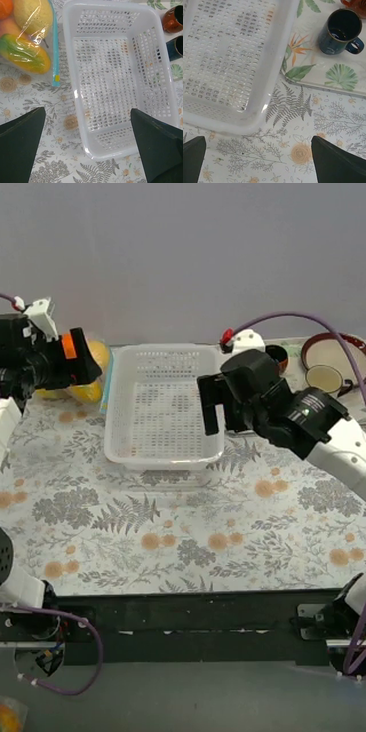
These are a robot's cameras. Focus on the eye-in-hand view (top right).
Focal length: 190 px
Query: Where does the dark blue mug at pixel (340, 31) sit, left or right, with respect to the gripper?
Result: Right
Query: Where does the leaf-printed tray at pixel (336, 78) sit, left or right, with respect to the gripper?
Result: Right
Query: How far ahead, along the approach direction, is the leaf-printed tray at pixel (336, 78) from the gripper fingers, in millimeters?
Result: ~252 mm
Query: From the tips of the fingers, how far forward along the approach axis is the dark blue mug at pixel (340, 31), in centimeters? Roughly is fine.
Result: ~29 cm
